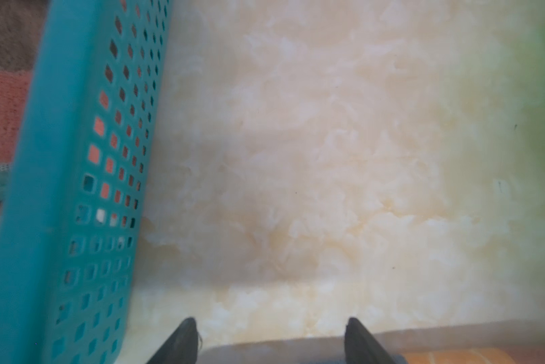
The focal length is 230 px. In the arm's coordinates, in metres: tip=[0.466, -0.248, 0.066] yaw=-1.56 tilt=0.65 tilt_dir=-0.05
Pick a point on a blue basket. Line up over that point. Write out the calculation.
Blue basket: at (65, 343)
Going straight down, the gripper lands at: (264, 300)
Gap right in the picture ≈ -0.077 m
Gap up in the picture ≈ 0.000 m
Picture right, in the arm's axes = (cos(yaw), sin(yaw)) = (cos(-1.56), sin(-1.56)) = (0.011, -1.000)
Picture up, in the arm's axes = (-sin(yaw), cos(yaw)) = (1.000, 0.011)
Move = gap right × picture right + gap up × picture up = -0.077 × (0.011, -1.000) + 0.000 × (1.000, 0.011) = (-0.001, 0.077) m
Goal = tip + move = (0.466, -0.248) + (-0.001, 0.077) = (0.465, -0.171) m
Length of the move = √((-0.001)² + 0.077²) = 0.077 m
Already lined up (within 0.02 m)? 0.077 ≥ 0.02, so no
